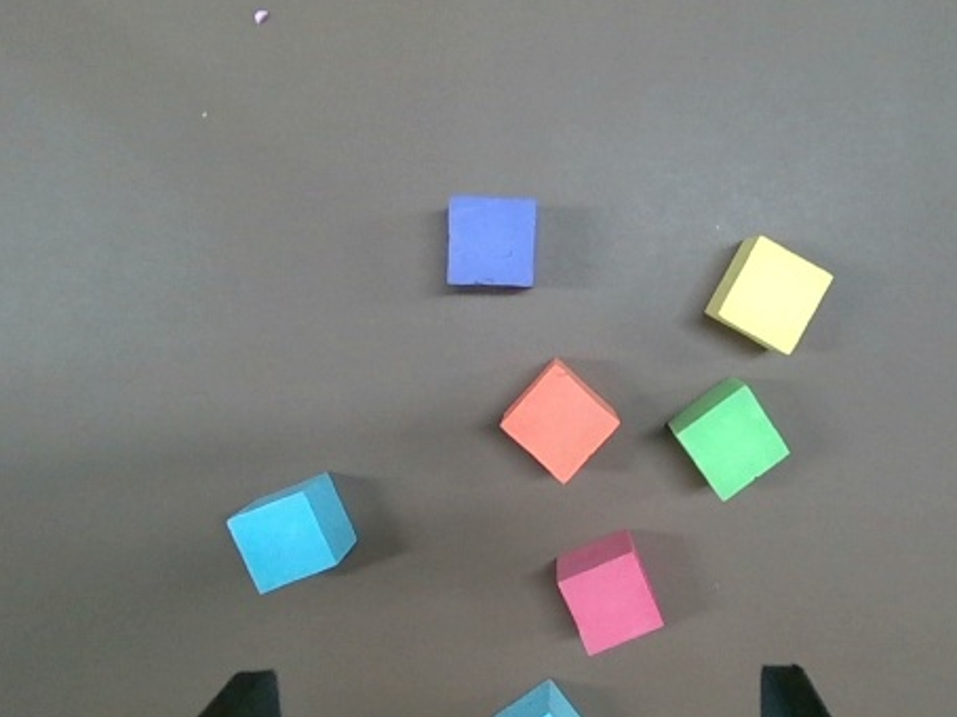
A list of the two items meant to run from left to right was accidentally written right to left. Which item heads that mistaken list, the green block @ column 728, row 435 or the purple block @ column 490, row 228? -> the green block
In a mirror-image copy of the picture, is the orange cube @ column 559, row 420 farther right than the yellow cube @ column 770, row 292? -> yes
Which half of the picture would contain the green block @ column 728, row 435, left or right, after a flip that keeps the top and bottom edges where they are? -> left
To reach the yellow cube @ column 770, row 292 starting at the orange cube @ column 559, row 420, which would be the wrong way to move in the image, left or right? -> left
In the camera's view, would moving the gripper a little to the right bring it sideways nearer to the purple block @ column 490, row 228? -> no
